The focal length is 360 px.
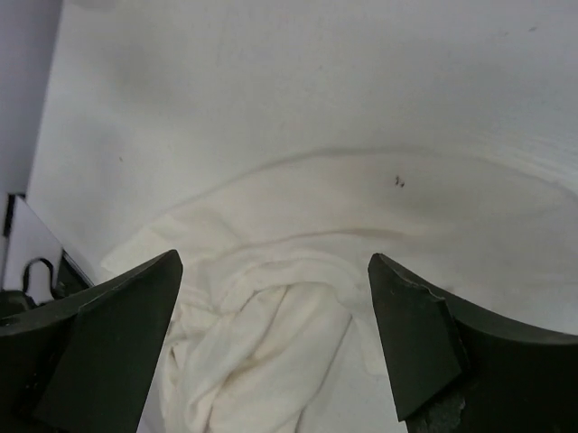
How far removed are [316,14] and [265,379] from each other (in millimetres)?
350

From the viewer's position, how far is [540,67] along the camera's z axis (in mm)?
238

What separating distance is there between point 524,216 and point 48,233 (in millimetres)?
744

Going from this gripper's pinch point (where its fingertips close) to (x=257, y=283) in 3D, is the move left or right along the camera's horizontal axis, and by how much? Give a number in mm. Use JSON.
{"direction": "left", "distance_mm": 25}

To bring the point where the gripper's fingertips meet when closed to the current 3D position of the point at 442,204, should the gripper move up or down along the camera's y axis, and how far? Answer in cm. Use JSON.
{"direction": "up", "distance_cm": 3.0}

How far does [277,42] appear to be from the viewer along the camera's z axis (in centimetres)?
35.6

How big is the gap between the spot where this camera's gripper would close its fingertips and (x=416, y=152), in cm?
18.9

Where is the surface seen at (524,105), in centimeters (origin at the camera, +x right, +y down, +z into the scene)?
(16.4, -8.2, 24.4)

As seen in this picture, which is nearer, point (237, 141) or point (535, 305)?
point (535, 305)

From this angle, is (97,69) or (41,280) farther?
(41,280)

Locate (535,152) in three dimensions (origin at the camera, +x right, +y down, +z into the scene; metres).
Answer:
(0.170, -0.048, 0.242)

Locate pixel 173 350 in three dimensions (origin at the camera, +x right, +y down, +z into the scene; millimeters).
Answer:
(-152, 169, 462)

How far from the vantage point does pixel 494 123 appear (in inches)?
10.02

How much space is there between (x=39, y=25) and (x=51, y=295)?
475 mm

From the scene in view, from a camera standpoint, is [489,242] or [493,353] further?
[489,242]

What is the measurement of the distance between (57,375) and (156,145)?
0.44 m

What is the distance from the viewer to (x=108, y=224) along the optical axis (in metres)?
0.54

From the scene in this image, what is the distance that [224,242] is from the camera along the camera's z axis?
1.339ft

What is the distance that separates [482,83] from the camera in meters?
0.26

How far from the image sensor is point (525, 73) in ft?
0.80

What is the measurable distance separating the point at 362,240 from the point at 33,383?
27.4 cm

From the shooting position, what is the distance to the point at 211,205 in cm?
41.7

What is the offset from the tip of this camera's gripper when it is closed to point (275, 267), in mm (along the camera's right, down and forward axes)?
(-8, 31, 218)

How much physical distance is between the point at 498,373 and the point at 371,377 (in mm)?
280

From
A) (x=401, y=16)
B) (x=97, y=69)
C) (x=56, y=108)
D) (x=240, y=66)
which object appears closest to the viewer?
(x=401, y=16)

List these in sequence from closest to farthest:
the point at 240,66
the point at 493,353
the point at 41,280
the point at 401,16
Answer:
the point at 493,353 → the point at 401,16 → the point at 240,66 → the point at 41,280

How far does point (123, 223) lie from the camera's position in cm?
52.1
